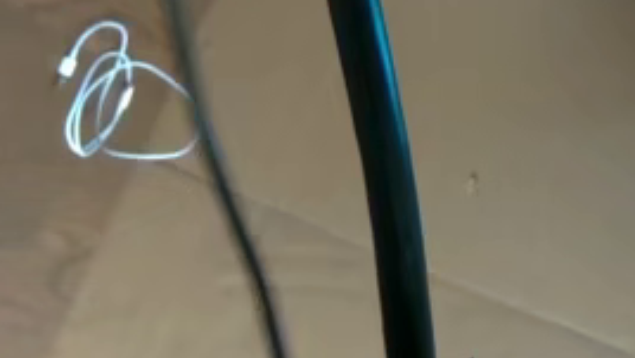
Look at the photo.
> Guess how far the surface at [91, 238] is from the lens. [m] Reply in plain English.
The surface at [91, 238] lies at roughly 0.881 metres from the camera.
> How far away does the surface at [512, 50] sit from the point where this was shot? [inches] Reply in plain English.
The depth of the surface at [512, 50] is 34.9 inches.
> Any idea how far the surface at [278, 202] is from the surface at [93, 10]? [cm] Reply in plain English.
The Euclidean distance from the surface at [278, 202] to the surface at [93, 10] measures 32.3 centimetres.
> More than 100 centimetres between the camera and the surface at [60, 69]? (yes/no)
no
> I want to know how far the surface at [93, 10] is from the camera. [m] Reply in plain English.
The surface at [93, 10] is at a depth of 0.660 metres.
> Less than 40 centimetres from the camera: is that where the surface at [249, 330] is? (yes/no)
no
